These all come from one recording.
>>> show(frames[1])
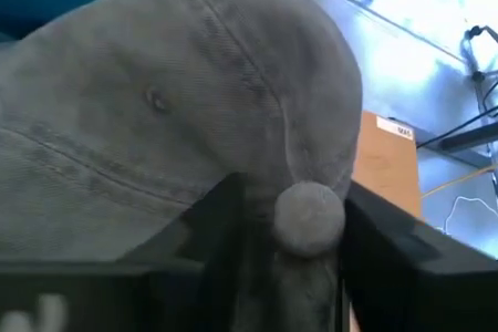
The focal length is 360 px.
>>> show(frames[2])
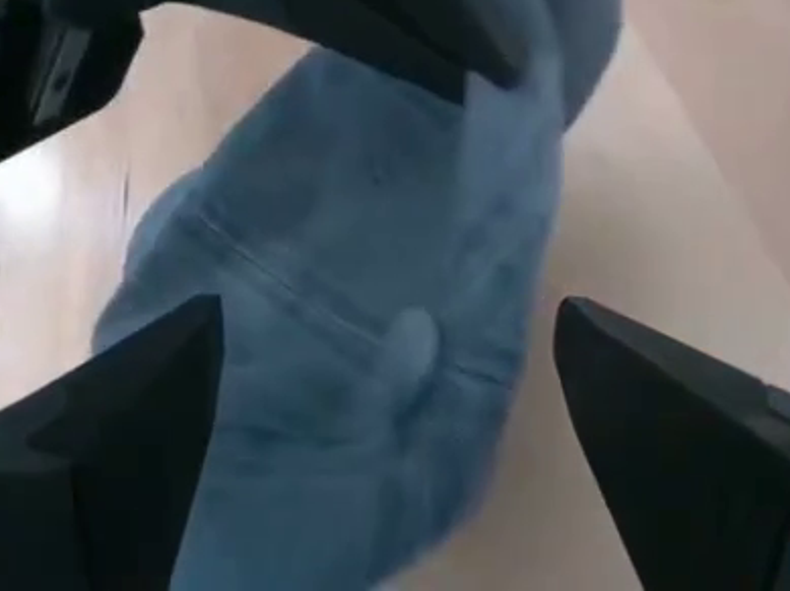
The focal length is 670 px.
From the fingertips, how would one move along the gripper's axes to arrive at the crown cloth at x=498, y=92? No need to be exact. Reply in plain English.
Approximately 2 centimeters right, 4 centimeters up and 3 centimeters forward.
